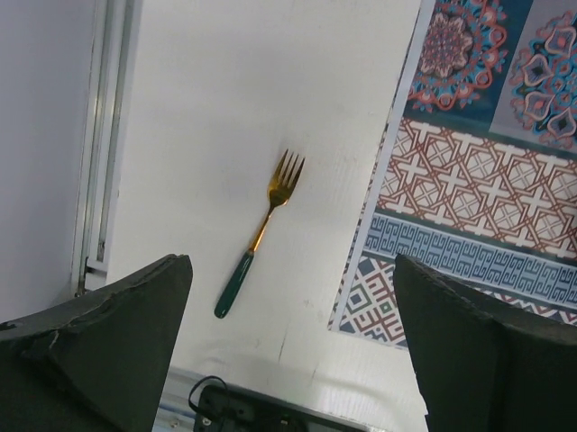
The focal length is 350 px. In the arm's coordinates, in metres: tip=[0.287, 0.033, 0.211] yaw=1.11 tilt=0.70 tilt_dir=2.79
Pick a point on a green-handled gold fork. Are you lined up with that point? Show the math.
Green-handled gold fork: pixel (285, 177)
Going straight down, the gripper lands at: (310, 201)
Error right in the image ≈ -0.025 m
Error up in the image ≈ 0.022 m
Image right, in the arm's axes = (cos(yaw), sin(yaw)) = (cos(1.11), sin(1.11)) = (0.445, 0.896)
Image up, in the arm's axes = (-sin(yaw), cos(yaw)) = (-0.896, 0.445)
Move = error right · image right + error up · image up = -0.025 · (0.445, 0.896) + 0.022 · (-0.896, 0.445) = (-0.031, -0.013) m
New position = tip + move = (0.287, 0.033) + (-0.031, -0.013) = (0.256, 0.020) m
Length of the move = √((-0.031)² + (-0.013)²) = 0.034 m
Lined up (within 0.02 m)? 0.034 ≥ 0.02, so no
